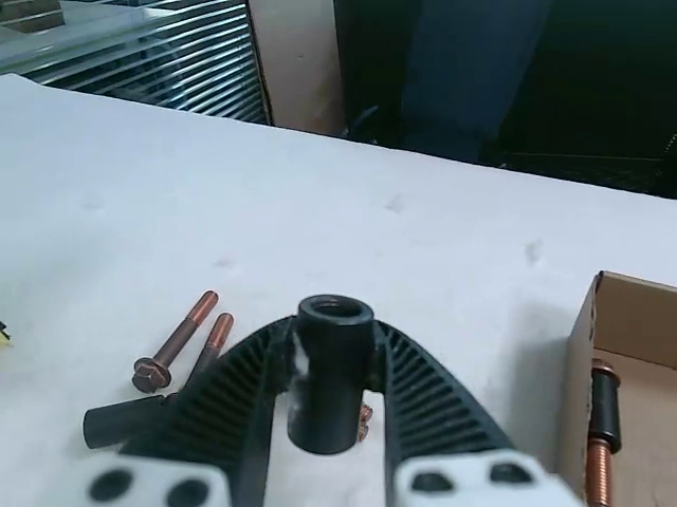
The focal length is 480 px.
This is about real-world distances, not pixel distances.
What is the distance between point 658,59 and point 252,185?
20.40 inches

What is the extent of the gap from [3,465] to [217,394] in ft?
0.60

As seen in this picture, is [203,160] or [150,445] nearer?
[150,445]

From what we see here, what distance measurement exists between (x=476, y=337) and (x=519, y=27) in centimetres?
37.3

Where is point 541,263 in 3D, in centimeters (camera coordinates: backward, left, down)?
(-33.1, -13.4, 0.7)

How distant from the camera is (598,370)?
0.23 meters

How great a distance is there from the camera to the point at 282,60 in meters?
1.46

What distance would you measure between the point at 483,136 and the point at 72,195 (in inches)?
16.78

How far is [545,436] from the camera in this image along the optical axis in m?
0.23

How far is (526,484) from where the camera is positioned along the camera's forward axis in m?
0.07

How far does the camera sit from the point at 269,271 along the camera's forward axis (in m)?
0.32

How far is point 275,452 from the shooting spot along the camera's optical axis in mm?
218

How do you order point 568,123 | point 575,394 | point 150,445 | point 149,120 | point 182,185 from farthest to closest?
point 568,123
point 149,120
point 182,185
point 575,394
point 150,445

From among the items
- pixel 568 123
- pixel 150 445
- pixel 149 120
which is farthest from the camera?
pixel 568 123

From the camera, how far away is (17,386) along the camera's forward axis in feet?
0.81

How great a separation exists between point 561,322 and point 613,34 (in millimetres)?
449

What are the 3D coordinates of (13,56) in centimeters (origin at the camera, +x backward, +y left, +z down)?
(-80.6, 57.0, -33.7)

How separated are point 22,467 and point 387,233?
0.25 m

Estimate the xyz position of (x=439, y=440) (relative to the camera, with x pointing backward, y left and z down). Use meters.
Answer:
(-0.087, -0.017, 0.034)

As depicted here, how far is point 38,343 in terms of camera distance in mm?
270

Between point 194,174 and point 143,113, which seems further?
point 143,113

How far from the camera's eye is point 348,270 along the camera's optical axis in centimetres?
32.3
